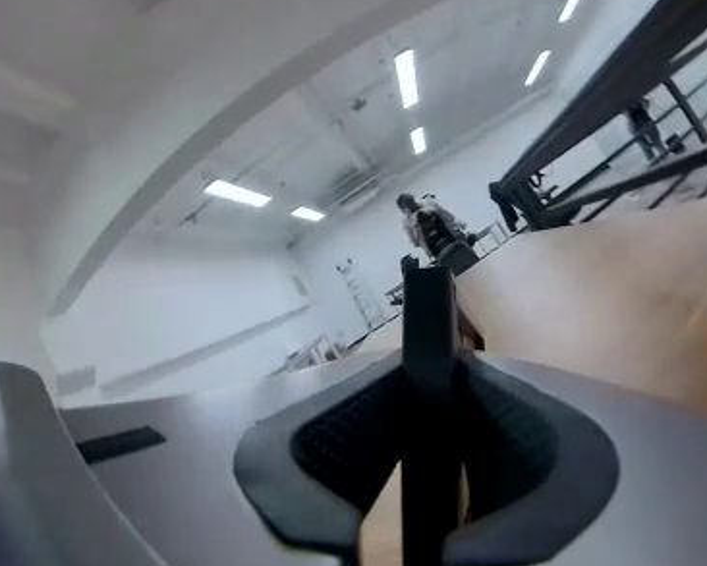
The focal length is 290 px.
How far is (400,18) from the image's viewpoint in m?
1.299

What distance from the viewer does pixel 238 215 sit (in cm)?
525.3

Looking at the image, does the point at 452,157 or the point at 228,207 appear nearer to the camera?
the point at 228,207

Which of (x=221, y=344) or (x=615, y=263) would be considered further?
(x=221, y=344)

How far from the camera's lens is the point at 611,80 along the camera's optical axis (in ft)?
0.984

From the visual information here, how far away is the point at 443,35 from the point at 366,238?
4.511 m

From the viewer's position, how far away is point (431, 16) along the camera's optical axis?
271.7 centimetres

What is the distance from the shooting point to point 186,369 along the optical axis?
3670 millimetres

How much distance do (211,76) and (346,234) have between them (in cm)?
538.1

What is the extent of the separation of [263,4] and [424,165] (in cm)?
531.3

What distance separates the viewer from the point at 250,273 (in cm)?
569.3

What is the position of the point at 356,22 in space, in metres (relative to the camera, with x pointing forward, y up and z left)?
(1.243, 1.435, 0.071)

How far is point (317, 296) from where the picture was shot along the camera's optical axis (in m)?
7.210

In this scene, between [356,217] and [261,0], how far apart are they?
541.3 centimetres

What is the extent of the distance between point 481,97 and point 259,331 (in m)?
6.435

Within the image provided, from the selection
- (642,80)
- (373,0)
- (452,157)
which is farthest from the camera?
(452,157)

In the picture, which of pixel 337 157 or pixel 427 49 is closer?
pixel 427 49

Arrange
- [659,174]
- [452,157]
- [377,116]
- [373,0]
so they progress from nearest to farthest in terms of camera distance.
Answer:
[659,174], [373,0], [377,116], [452,157]

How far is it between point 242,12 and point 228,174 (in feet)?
9.725

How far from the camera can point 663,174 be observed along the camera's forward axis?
0.334 m

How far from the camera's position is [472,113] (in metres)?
5.253

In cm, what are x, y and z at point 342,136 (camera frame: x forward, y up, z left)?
(467.2, 249.3, 27.6)

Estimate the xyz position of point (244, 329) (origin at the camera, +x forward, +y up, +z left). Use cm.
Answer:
(490.3, -77.2, 175.6)
